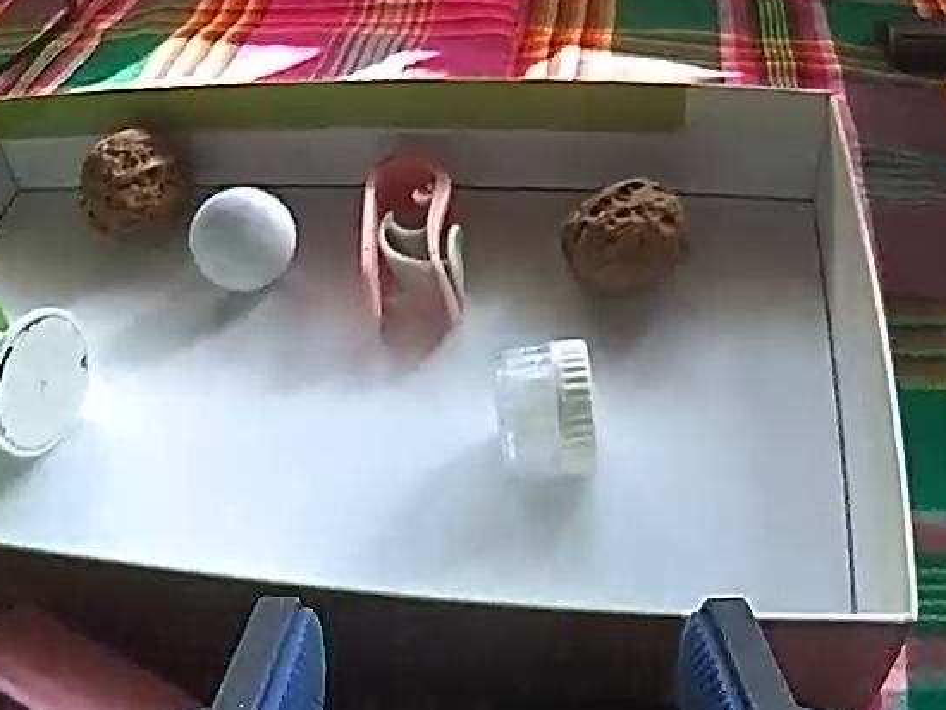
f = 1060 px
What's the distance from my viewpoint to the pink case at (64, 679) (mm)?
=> 168 mm
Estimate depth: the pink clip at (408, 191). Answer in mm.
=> 262 mm
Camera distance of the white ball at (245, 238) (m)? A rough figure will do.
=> 0.25 m
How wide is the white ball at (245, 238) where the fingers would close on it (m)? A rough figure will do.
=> 0.03 m
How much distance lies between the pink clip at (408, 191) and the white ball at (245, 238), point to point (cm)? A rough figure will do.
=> 4 cm
